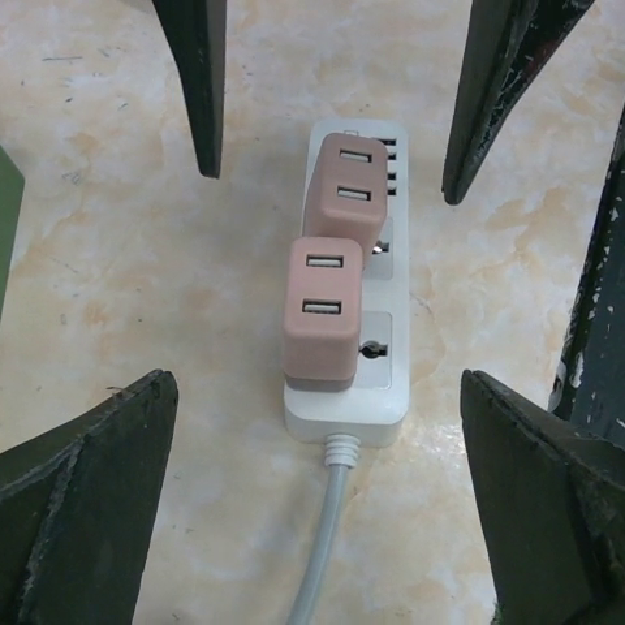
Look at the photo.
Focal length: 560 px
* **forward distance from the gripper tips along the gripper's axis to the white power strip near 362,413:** 0.026 m
